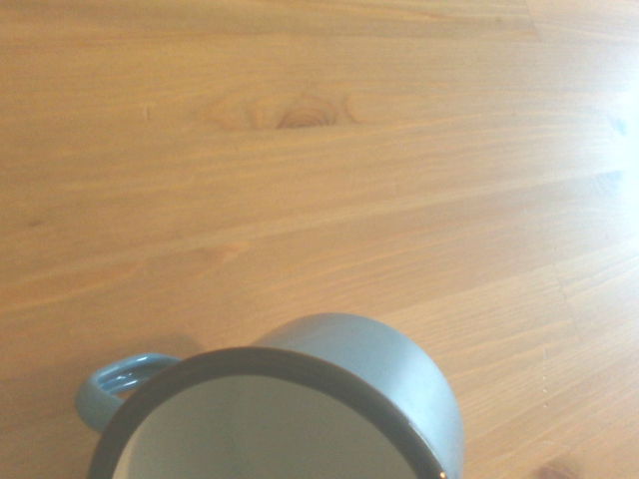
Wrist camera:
**Tell me the distance between the camera and the surface at (4,320). (Unit: inches) Answer in JSON.**
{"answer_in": 7.7}

**From the camera, how far is the surface at (567,44)? (Unit: inches) Answer in JSON.**
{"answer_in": 16.8}

**Tell me how far into the scene the surface at (485,430) sits, measured from the camera. (Unit: inches) Answer in JSON.**
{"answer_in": 11.2}

**Find the distance between the surface at (322,211) and the camera. (Unit: inches) Answer in JSON.**
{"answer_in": 10.7}

